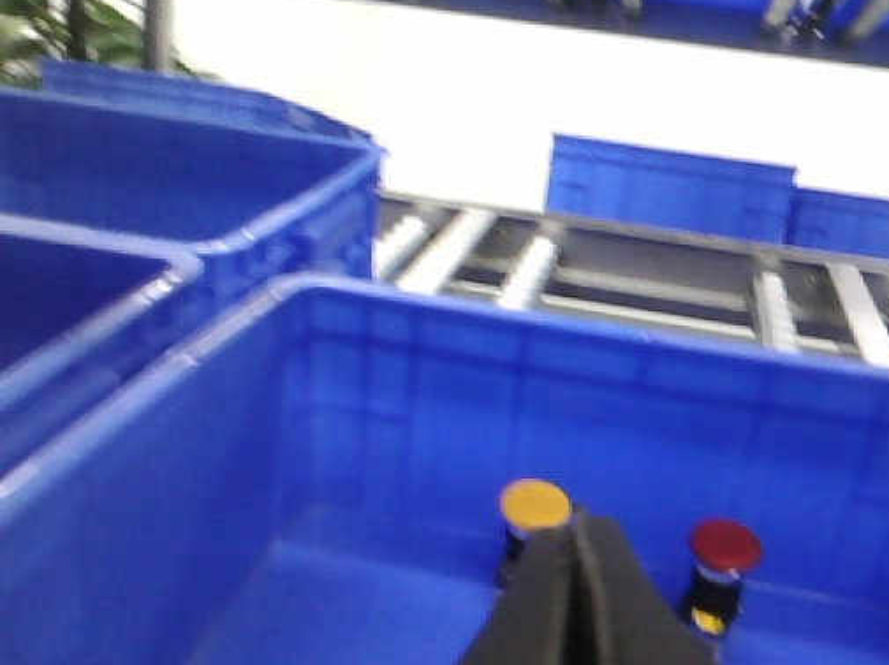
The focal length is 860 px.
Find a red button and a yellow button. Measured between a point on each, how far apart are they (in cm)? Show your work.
Red button: at (722, 542), depth ≈ 45.9 cm
Yellow button: at (534, 504), depth ≈ 46.6 cm
Gap across the image ≈ 10.2 cm
Depth gap = 46.6 - 45.9 = 0.7 cm
Distance = √(gap across the image² + depth gap²) = √(10.2² + 0.7²) = 10.2 cm
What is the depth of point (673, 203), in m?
1.51
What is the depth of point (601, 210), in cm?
152.7
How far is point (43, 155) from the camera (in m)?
0.84
